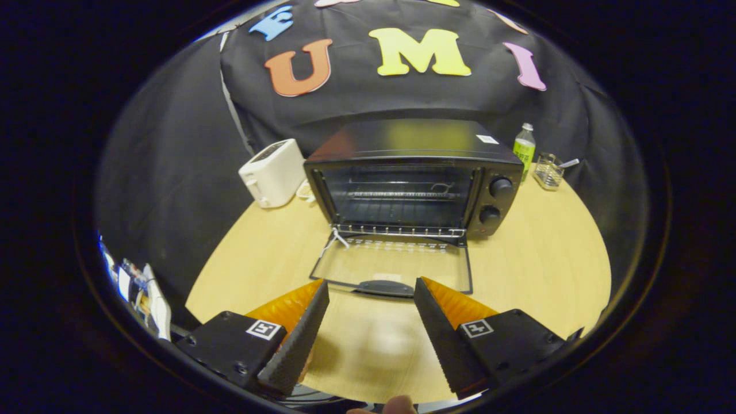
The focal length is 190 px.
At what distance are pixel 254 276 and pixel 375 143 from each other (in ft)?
1.234

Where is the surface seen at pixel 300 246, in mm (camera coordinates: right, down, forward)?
(-152, 78, 369)

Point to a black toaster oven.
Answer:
[413,172]

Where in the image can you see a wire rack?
[402,196]

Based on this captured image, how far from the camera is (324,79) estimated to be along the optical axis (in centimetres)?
51.5

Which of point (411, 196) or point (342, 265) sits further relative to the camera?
point (411, 196)

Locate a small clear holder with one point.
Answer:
(549, 171)

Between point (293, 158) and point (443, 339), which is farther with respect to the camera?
point (293, 158)

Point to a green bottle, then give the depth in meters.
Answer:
(524,151), 0.332 meters

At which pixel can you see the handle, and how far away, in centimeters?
(385,287), 23.6 centimeters

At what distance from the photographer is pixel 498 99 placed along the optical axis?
0.447 m

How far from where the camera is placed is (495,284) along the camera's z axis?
0.757ft

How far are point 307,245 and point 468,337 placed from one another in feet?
1.183

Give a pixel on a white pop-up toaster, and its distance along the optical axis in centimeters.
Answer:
(274, 172), 43.3 centimeters

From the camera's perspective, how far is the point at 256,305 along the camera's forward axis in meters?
0.263

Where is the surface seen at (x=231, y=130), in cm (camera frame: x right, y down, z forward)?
(-67.8, -46.0, 62.0)

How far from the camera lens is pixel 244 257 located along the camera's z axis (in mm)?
369

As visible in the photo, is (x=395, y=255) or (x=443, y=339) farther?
(x=395, y=255)

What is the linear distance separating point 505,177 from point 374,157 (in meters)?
0.180

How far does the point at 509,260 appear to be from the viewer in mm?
256

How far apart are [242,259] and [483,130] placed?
61.4 cm

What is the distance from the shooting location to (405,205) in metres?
0.373

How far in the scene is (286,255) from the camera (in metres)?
0.357
